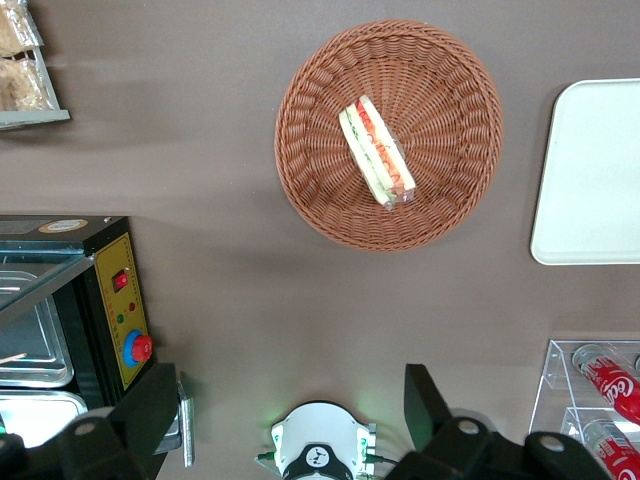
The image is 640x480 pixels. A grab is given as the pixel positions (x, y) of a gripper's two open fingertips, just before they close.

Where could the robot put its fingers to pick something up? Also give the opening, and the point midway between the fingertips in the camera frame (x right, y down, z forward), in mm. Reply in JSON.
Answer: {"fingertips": [[360, 182], [410, 157]], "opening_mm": 67, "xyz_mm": [76, -92, 474]}

